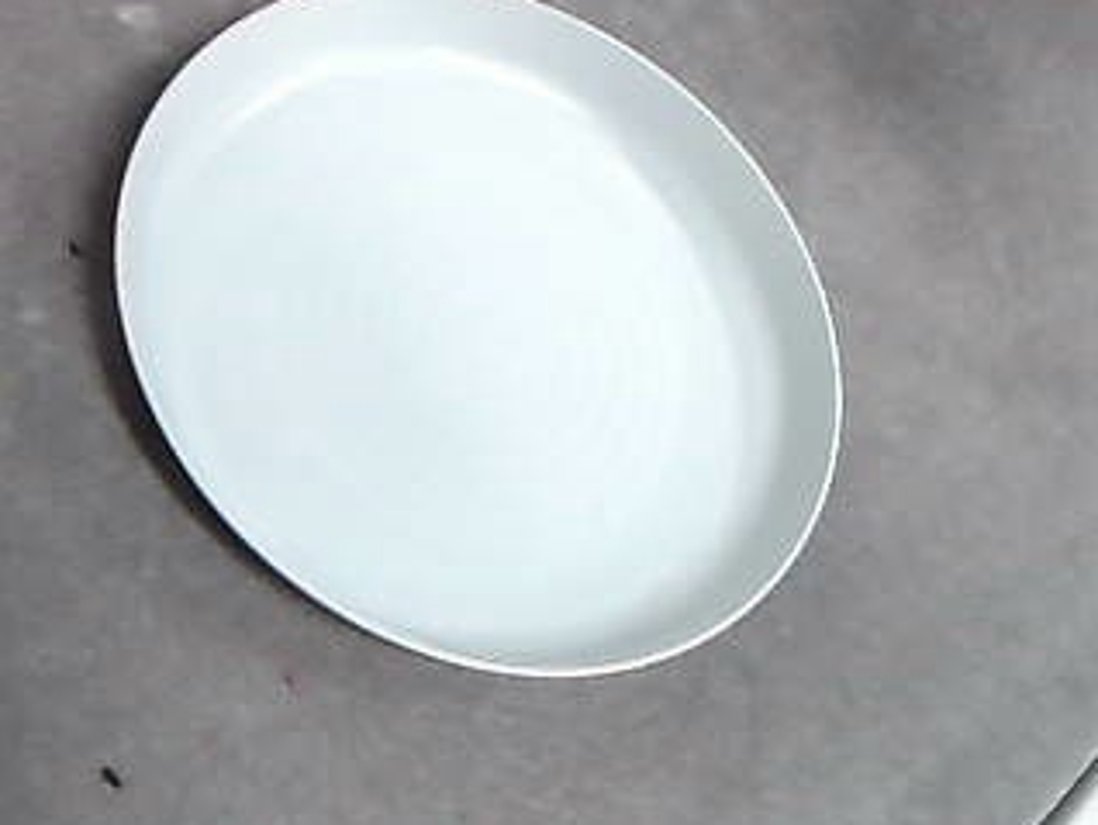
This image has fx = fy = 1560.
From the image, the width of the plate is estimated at 187 mm.
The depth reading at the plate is 389 mm.
